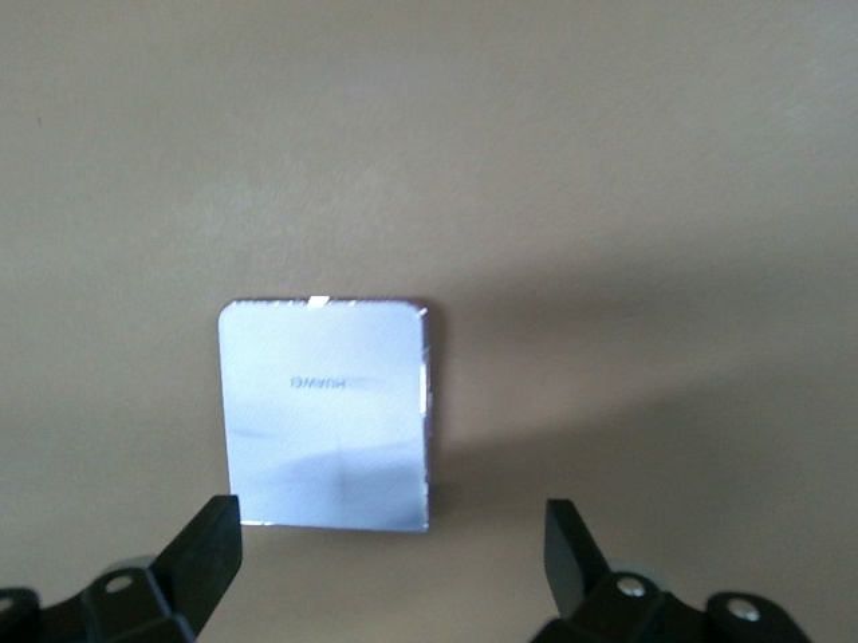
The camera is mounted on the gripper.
whats the distance gripper tips -> the phone at pixel [326, 374]
Reply in plain English.
Answer: Estimated at 54 millimetres.
